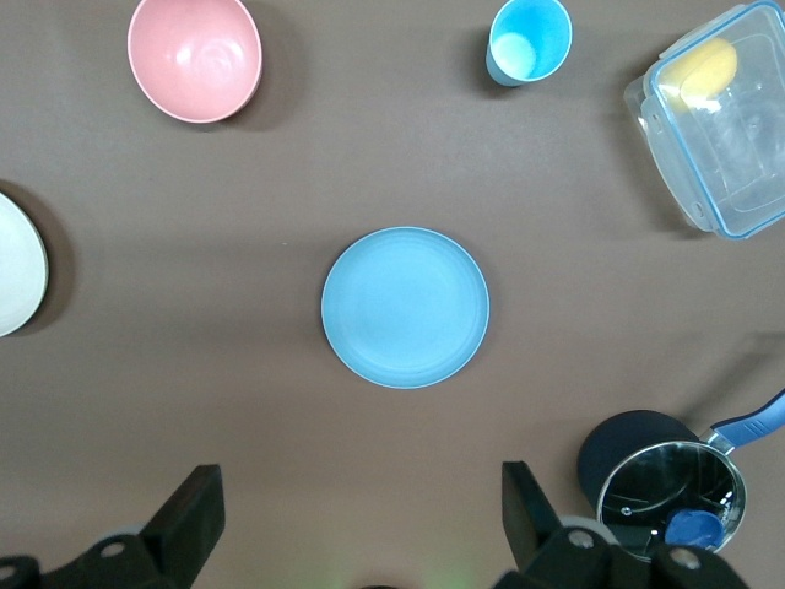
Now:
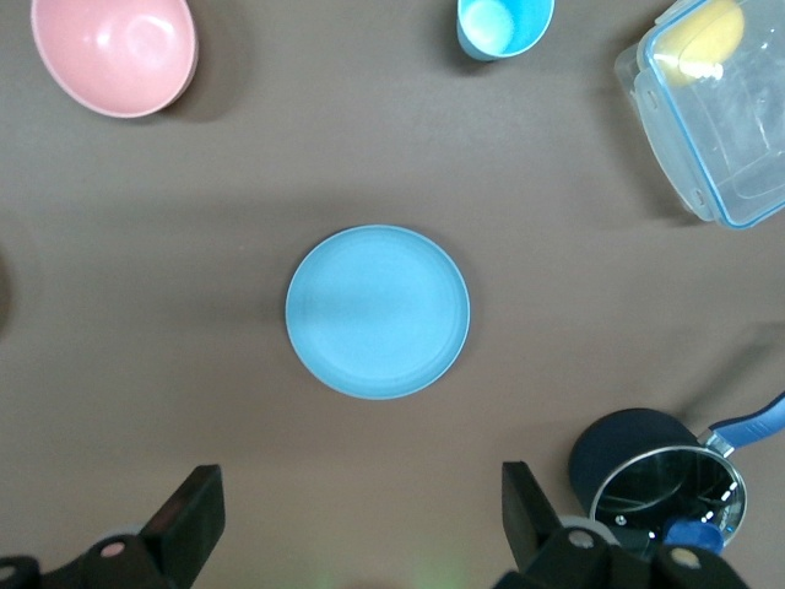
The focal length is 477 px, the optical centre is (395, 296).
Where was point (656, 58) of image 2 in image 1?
[660, 87]
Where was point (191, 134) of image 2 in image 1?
[248, 141]
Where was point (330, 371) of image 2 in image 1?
[358, 360]
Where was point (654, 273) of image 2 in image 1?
[659, 281]
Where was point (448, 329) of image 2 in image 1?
[468, 326]
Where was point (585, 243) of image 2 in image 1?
[596, 251]
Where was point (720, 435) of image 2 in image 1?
[721, 433]
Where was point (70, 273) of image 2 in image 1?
[130, 260]
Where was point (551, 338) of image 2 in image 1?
[563, 338]
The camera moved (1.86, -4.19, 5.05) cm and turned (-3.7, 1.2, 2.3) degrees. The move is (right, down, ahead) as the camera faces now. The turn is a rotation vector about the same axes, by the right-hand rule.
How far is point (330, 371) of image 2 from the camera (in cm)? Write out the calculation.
Match in image 1: (358, 360)
Lens distortion: small
Corrected for the turn = (358, 360) rotated by (3.7, -1.2, -2.3) degrees = (350, 331)
Shift in y = 331 - 371 = -40 px
Pixels from centre = 331 - 296 = 35 px
Depth = (focal length × move down - pixels from centre × move ahead) / shift = (477 × (-4.19) - 35 × 5.05) / (-40) = (-1998.63 - 176.75) / (-40) = -2175.38 / (-40) = 54.4 cm
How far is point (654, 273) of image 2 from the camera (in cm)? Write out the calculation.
Match in image 1: (659, 281)
Lens distortion: small
Corrected for the turn = (659, 281) rotated by (3.7, -1.2, -2.3) degrees = (646, 240)
Shift in y = 240 - 273 = -33 px
Pixels from centre = 240 - 296 = -56 px
Depth = (focal length × move down - pixels from centre × move ahead) / shift = (477 × (-4.19) - (-56) × 5.05) / (-33) = (-1998.63 - (-282.8)) / (-33) = -1715.83 / (-33) = 52.0 cm
